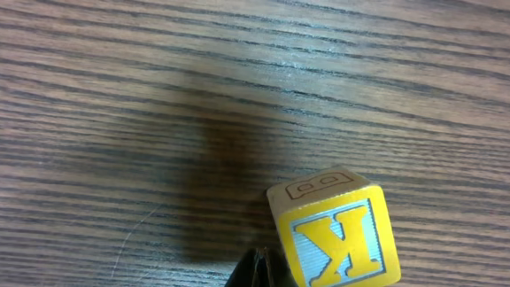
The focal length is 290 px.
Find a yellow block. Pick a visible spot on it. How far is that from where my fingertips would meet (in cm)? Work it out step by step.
Where the fingertips would meet: at (259, 264), depth ~ 9.5 cm
Yellow block: at (328, 207), depth ~ 7.8 cm
Forward = object depth - fingertip depth = 7.8 - 9.5 = -1.7 cm
Right of the fingertips ~ 1.9 cm
Down from the fingertips ~ -2.1 cm
Total distance = sqrt(forward**2 + right**2 + down**2) = sqrt((-1.7)**2 + 1.9**2 + (-2.1)**2) = 3.3 cm
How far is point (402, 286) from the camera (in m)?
0.114
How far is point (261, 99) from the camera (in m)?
0.101
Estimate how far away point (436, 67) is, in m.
0.104
